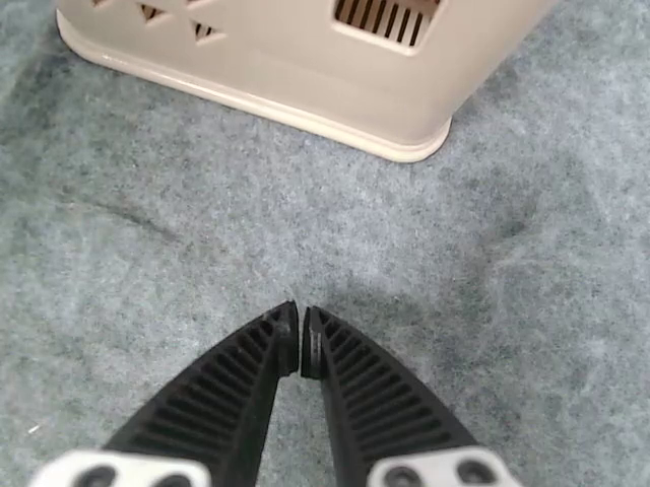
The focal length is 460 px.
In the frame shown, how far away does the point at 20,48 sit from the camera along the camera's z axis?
15.6cm

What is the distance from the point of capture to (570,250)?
0.552 feet

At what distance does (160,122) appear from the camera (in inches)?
6.25

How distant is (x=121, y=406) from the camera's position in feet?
0.448

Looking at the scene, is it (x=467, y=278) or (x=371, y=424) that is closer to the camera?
(x=371, y=424)

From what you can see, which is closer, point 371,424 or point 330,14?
point 371,424

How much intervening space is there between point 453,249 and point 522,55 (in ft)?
0.285

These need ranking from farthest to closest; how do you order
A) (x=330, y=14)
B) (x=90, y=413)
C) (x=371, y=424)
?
(x=90, y=413)
(x=330, y=14)
(x=371, y=424)

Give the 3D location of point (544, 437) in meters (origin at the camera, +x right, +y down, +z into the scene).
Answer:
(0.069, 0.064, 0.152)

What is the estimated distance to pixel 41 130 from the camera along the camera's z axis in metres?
0.152

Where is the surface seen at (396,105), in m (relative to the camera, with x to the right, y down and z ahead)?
(0.019, -0.042, 0.140)

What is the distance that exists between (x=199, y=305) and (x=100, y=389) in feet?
0.121

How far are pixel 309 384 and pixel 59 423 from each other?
0.073m

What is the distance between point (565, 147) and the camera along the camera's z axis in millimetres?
178

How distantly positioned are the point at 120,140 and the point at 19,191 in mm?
35

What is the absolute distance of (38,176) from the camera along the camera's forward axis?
0.148 m

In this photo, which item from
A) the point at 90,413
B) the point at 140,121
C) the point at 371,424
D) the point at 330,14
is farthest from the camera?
the point at 140,121

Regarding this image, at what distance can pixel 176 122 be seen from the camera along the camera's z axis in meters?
0.159

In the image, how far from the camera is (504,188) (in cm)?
17.1

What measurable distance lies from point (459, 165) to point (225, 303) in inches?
3.86

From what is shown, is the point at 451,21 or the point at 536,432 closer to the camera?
the point at 451,21

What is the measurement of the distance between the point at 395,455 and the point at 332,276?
0.081 metres

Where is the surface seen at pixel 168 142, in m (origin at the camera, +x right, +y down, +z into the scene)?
(-0.057, -0.035, 0.157)
